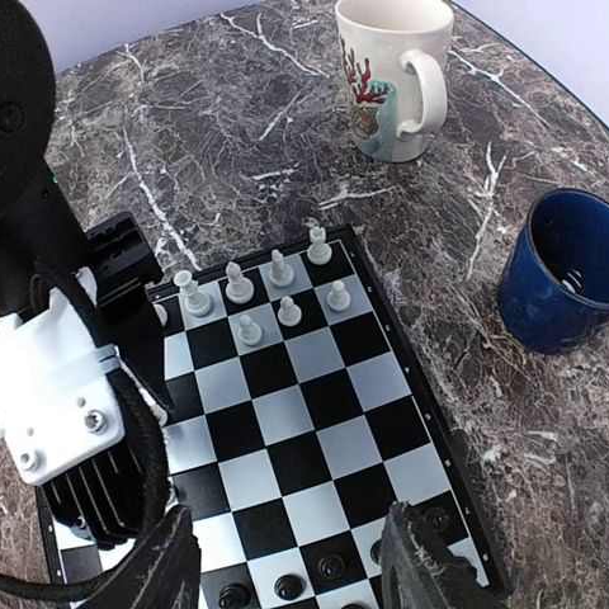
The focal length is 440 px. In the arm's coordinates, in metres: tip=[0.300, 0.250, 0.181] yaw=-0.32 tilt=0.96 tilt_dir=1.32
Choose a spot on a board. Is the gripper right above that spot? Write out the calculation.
Board: at (298, 432)
Spot straight below the gripper: (316, 528)
Gap right in the image ≈ -0.010 m
Gap up in the image ≈ 0.059 m
Image right, in the arm's axes = (cos(yaw), sin(yaw)) = (cos(-0.32), sin(-0.32)) = (0.949, -0.315)
Image up, in the arm's axes = (-sin(yaw), cos(yaw)) = (0.315, 0.949)
Move = gap right × image right + gap up × image up = -0.010 × (0.949, -0.315) + 0.059 × (0.315, 0.949) = (0.009, 0.059) m
New position = tip + move = (0.300, 0.250) + (0.009, 0.059) = (0.309, 0.309) m
Length of the move = √(0.009² + 0.059²) = 0.060 m
Lined up (within 0.02 m)? 0.060 ≥ 0.02, so no
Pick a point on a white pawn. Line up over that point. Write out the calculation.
White pawn: at (240, 291)
Spot straight below the gripper: (316, 528)
Gap right in the image ≈ -0.048 m
Gap up in the image ≈ 0.155 m
Image right, in the arm's axes = (cos(yaw), sin(yaw)) = (cos(-0.32), sin(-0.32)) = (0.949, -0.315)
Image up, in the arm's axes = (-sin(yaw), cos(yaw)) = (0.315, 0.949)
Move = gap right × image right + gap up × image up = -0.048 × (0.949, -0.315) + 0.155 × (0.315, 0.949) = (0.003, 0.162) m
New position = tip + move = (0.300, 0.250) + (0.003, 0.162) = (0.303, 0.412) m
Length of the move = √(0.003² + 0.162²) = 0.162 m
Already lined up (within 0.02 m)? 0.162 ≥ 0.02, so no
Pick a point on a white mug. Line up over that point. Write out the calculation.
White mug: at (395, 41)
Spot straight below the gripper: (316, 528)
Gap right in the image ≈ 0.071 m
Gap up in the image ≈ 0.288 m
Image right, in the arm's axes = (cos(yaw), sin(yaw)) = (cos(-0.32), sin(-0.32)) = (0.949, -0.315)
Image up, in the arm's axes = (-sin(yaw), cos(yaw)) = (0.315, 0.949)
Move = gap right × image right + gap up × image up = 0.071 × (0.949, -0.315) + 0.288 × (0.315, 0.949) = (0.158, 0.251) m
New position = tip + move = (0.300, 0.250) + (0.158, 0.251) = (0.458, 0.501) m
Length of the move = √(0.158² + 0.251²) = 0.297 m
Already lined up (within 0.02 m)? 0.297 ≥ 0.02, so no
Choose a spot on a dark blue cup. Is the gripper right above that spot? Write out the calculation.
Dark blue cup: at (577, 272)
Spot straight below the gripper: (316, 528)
Gap right in the image ≈ 0.199 m
Gap up in the image ≈ 0.155 m
Image right, in the arm's axes = (cos(yaw), sin(yaw)) = (cos(-0.32), sin(-0.32)) = (0.949, -0.315)
Image up, in the arm's axes = (-sin(yaw), cos(yaw)) = (0.315, 0.949)
Move = gap right × image right + gap up × image up = 0.199 × (0.949, -0.315) + 0.155 × (0.315, 0.949) = (0.238, 0.084) m
New position = tip + move = (0.300, 0.250) + (0.238, 0.084) = (0.538, 0.334) m
Length of the move = √(0.238² + 0.084²) = 0.252 m
Lined up (within 0.02 m)? 0.252 ≥ 0.02, so no
